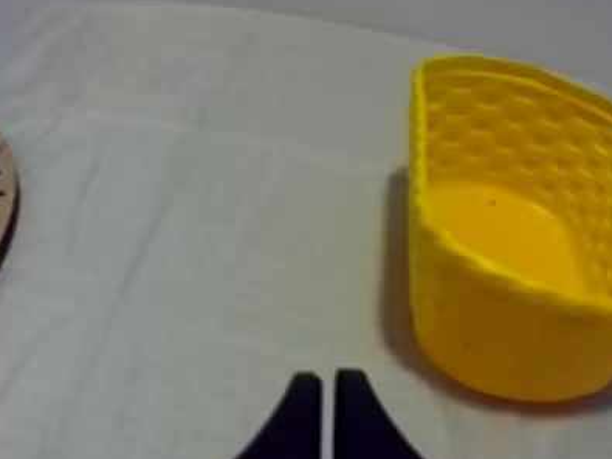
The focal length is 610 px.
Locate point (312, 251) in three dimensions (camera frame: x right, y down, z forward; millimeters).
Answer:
(4, 14, 373)

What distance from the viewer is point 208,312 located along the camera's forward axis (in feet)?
1.072

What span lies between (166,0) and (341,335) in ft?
1.474

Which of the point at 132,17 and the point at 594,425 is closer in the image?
the point at 594,425

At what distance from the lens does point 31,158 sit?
0.397 meters

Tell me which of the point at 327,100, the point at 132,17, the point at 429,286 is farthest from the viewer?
the point at 132,17

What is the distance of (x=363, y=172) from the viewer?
0.440 meters

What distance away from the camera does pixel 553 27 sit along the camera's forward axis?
58.6cm

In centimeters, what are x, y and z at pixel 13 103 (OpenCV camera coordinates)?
(-24.1, -10.4, 44.4)

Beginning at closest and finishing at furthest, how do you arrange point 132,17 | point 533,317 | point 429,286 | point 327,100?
point 533,317
point 429,286
point 327,100
point 132,17

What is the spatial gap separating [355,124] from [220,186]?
0.139m

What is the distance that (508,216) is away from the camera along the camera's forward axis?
424 millimetres

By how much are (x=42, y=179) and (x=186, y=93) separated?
0.148 m

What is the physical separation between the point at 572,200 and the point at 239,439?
0.299m

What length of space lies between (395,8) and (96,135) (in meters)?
0.344

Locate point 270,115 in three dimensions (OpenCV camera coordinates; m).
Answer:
(-0.029, -0.091, 0.476)

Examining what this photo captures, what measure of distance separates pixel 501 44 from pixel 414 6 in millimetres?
103

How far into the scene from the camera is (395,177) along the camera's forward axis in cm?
44.2

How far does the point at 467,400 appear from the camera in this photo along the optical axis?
1.012 ft

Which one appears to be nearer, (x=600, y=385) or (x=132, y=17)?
(x=600, y=385)

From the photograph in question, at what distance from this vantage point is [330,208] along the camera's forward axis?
0.406 meters

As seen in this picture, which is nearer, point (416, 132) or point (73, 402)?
point (73, 402)

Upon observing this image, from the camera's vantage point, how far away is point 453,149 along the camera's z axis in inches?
16.65
